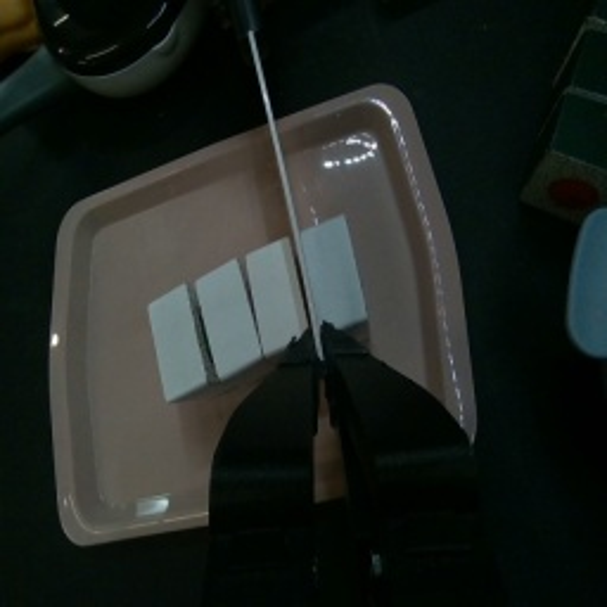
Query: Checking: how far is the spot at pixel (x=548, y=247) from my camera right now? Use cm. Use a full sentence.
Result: The spot at pixel (x=548, y=247) is at a depth of 17.8 cm.
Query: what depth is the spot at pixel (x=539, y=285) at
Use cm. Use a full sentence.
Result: From the viewpoint of this photo, the spot at pixel (x=539, y=285) is 17.5 cm away.
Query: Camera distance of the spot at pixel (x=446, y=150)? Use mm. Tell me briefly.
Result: The depth of the spot at pixel (x=446, y=150) is 198 mm.
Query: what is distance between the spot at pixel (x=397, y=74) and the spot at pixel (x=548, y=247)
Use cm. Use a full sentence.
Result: The spot at pixel (x=397, y=74) and the spot at pixel (x=548, y=247) sit about 10.7 cm from each other.
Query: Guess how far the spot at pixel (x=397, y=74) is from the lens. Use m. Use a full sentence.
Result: The distance between the lens and the spot at pixel (x=397, y=74) is 0.213 m.
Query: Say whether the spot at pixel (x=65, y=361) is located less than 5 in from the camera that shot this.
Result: no
